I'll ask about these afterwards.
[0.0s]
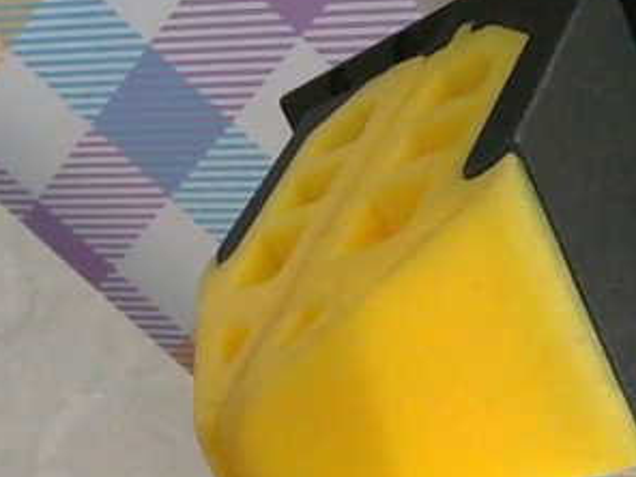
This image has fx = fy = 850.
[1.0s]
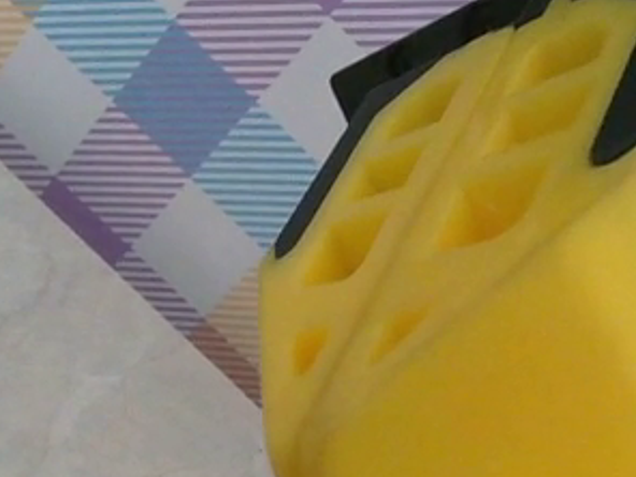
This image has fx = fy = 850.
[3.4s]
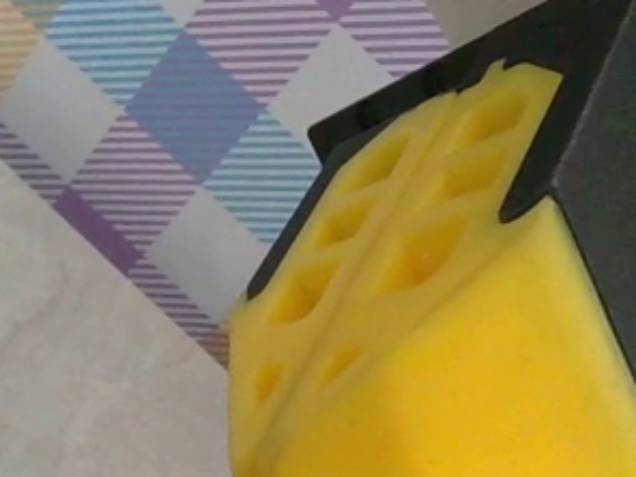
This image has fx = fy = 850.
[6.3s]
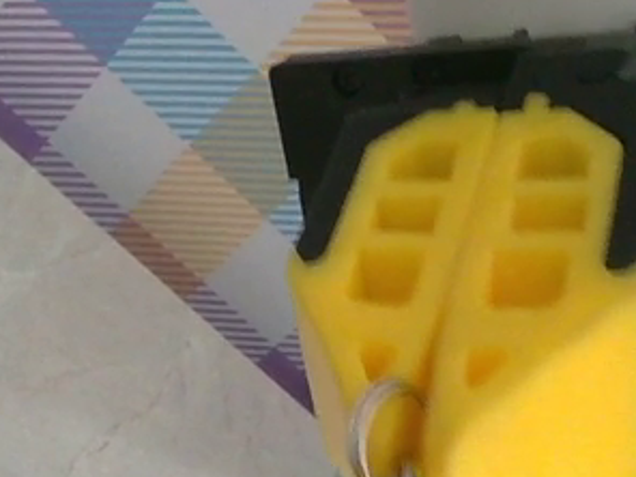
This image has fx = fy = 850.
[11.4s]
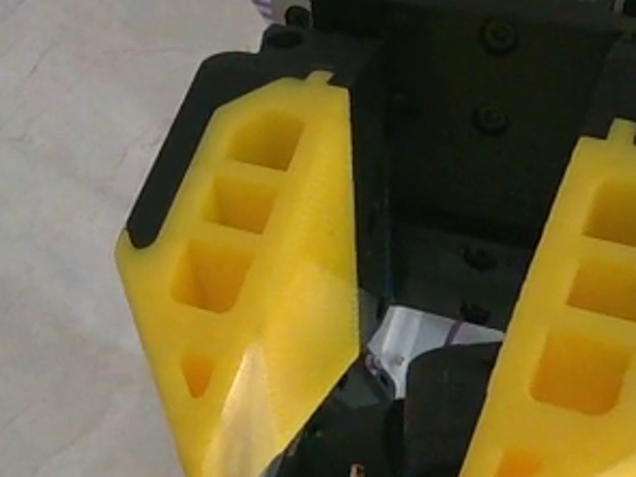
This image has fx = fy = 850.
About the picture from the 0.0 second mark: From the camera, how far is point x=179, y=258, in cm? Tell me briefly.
The estimated depth of point x=179, y=258 from the camera is 74.2 centimetres.
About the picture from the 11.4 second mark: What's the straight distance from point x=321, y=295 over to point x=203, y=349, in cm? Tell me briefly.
Point x=321, y=295 and point x=203, y=349 are 3.0 centimetres apart.
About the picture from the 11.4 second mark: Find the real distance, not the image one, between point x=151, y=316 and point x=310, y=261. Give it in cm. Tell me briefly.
Going straight from point x=151, y=316 to point x=310, y=261 covers 2.7 centimetres.
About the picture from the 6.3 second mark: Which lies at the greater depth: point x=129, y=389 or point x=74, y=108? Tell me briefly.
Comparing point x=74, y=108 and point x=129, y=389, the more distant object is point x=74, y=108.
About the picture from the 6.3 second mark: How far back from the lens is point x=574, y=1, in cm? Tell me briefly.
The range from the camera to point x=574, y=1 is 15.1 centimetres.
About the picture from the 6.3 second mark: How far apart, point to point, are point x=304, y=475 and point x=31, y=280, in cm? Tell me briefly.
In the real scene, point x=304, y=475 and point x=31, y=280 are separated by 25.2 centimetres, point to point.
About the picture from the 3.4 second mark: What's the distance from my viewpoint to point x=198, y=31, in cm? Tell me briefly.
In camera coordinates, point x=198, y=31 has a depth of 68.3 centimetres.
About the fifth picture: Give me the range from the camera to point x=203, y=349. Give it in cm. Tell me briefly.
Point x=203, y=349 appears at a camera distance of 11.3 centimetres.
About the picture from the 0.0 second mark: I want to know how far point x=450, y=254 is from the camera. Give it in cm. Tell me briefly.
Point x=450, y=254 has a depth from the camera of 7.5 centimetres.
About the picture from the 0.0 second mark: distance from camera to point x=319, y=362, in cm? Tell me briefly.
From the lens, point x=319, y=362 is about 7.6 centimetres away.
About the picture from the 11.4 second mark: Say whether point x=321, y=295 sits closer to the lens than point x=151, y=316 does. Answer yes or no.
No.
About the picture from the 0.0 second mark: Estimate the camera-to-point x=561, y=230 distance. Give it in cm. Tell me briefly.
The distance between the lens and point x=561, y=230 is 7.9 centimetres.
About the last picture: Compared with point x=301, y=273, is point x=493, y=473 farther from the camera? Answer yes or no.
No.
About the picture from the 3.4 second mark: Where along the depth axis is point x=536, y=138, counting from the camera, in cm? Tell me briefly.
Point x=536, y=138 lies at roughly 8.7 centimetres from the camera.
